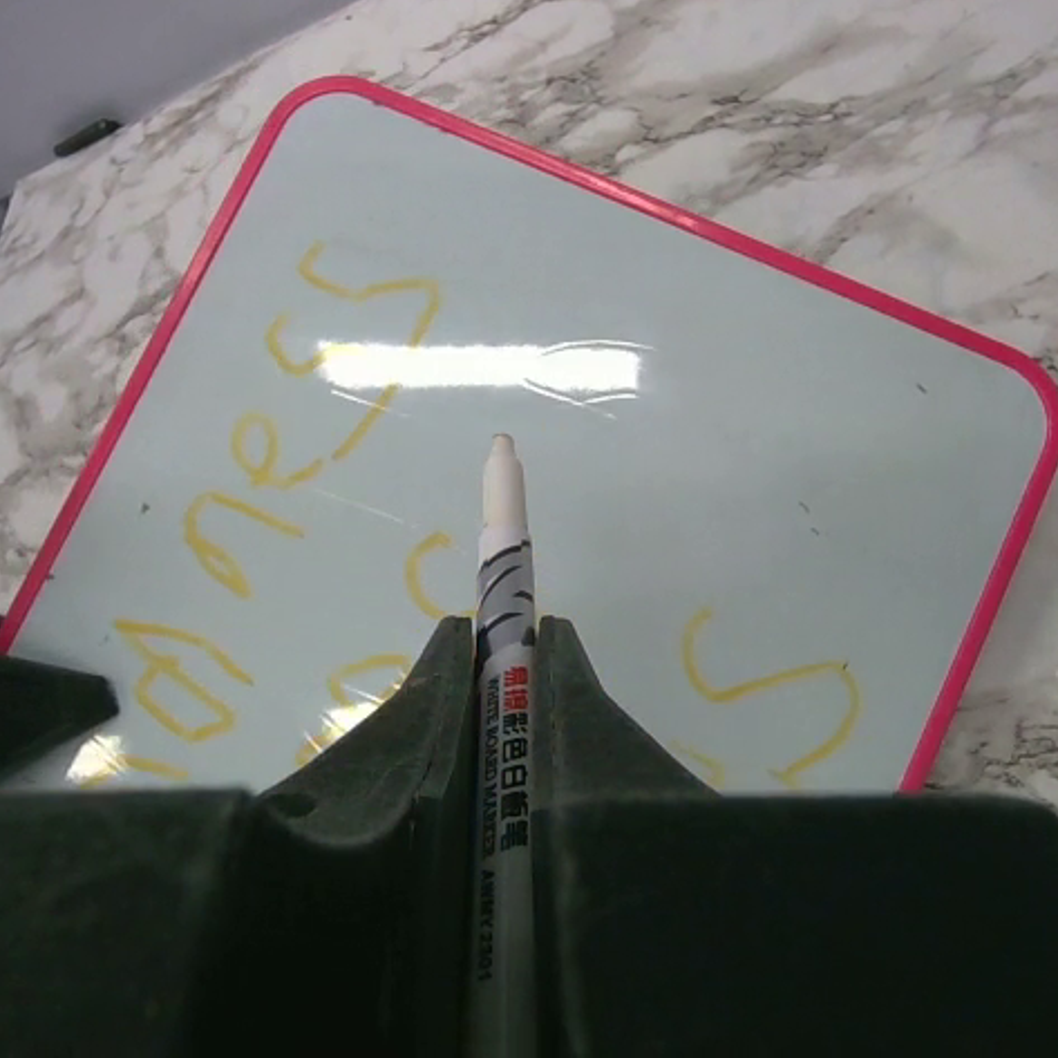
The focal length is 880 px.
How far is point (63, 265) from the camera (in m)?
0.702
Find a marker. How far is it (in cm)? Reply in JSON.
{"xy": [504, 929], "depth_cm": 9.4}
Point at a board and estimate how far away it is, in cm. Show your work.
Location: (792, 470)
Edges: (121, 401), (937, 740)
Apparent span = sqrt((937 - 121)**2 + (740 - 401)**2) = 884 px
Real span ~ 27.7 cm
Depth = focal length * real span / apparent span = 880 * 27.7 / 884 = 27.6 cm
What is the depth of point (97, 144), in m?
0.748
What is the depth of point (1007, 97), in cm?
34.7
